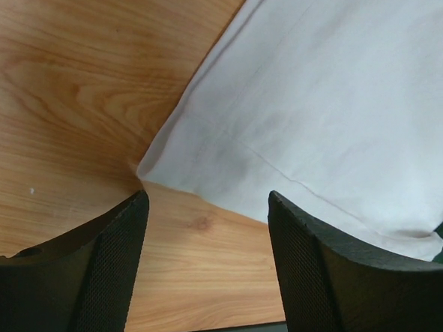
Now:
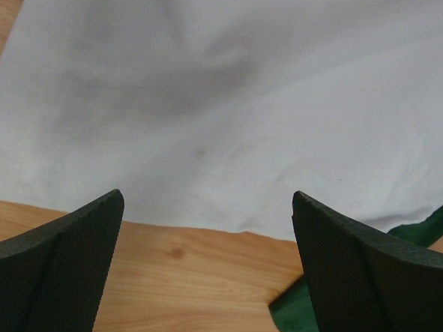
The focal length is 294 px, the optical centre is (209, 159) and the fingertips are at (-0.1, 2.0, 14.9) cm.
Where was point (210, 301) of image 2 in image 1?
[245, 283]
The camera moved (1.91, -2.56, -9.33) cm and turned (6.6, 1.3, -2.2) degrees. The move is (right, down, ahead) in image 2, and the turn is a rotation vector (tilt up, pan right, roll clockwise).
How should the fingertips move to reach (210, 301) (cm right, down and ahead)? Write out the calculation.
Same point in image 1: (245, 283)
Lens distortion: small
Without the rotation = (245, 283) rotated by (-6.6, -1.3, 2.2) degrees = (234, 326)
Disparity in y = 326 - 301 = 25 px
Pixels from centre = 326 - 159 = 167 px
Depth = (focal length * move down - pixels from centre * move ahead) / disparity = (294 * (-2.56) - 167 * (-9.33)) / 25 = (-752.64 - (-1558.11)) / 25 = 805.47 / 25 = 32.2 cm
Right of the camera ≈ 0.1 cm
Down from the camera ≈ 15.8 cm
Offset = (right, down, depth) - fingertips = (0.1, 15.8, 32.2) - (-0.1, 2.0, 14.9) = (0.2, 13.8, 17.3) cm
If I closed now, would that point be between the fingertips? no
